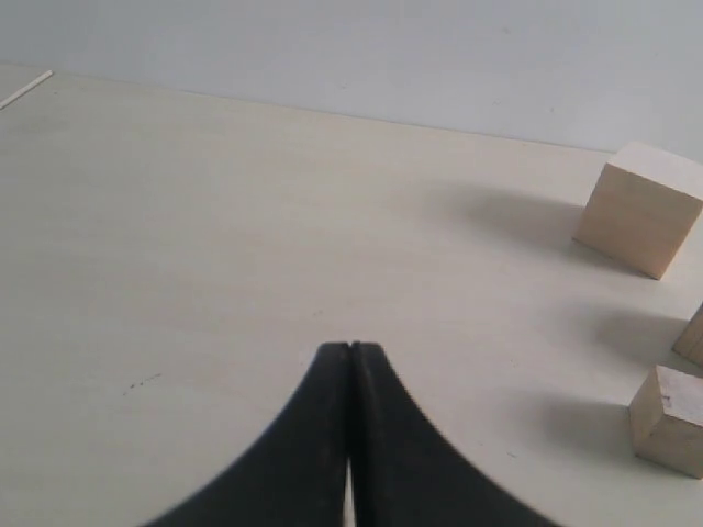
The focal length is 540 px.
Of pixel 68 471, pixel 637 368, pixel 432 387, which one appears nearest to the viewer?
pixel 68 471

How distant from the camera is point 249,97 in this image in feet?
2.23

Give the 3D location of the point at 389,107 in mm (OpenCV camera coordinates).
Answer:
(50, -166, 678)

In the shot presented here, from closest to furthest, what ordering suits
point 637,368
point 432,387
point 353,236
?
1. point 432,387
2. point 637,368
3. point 353,236

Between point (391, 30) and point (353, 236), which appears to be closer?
point (353, 236)

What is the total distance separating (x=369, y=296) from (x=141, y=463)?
0.621 feet

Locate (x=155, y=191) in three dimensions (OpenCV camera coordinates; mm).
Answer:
(-175, -43, 489)

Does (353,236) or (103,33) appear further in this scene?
(103,33)

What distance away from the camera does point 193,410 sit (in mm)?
309

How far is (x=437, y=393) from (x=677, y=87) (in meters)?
0.52

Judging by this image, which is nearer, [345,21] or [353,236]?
[353,236]

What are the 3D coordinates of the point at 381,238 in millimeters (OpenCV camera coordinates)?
(28, 0, 471)

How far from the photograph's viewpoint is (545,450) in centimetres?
31.4

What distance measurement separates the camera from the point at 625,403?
35.0 cm

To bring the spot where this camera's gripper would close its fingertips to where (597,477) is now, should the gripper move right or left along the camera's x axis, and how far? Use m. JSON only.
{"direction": "right", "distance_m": 0.136}

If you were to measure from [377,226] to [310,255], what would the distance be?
0.08 m

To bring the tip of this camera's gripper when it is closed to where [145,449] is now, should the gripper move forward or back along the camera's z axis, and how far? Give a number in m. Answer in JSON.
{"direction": "forward", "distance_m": 0.167}

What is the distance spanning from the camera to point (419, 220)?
503mm

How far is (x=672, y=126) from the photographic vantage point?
67.1 centimetres

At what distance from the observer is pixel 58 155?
0.52 m

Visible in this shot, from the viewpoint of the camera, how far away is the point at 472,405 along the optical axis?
0.34m

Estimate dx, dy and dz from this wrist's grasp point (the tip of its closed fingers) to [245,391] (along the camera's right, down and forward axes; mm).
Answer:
(-64, 59, 204)

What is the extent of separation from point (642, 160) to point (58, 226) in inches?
18.90

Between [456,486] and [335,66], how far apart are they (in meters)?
0.63

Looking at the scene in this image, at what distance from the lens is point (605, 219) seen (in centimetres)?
47.2

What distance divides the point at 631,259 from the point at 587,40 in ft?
0.92

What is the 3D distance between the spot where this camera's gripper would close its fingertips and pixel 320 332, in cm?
25.4
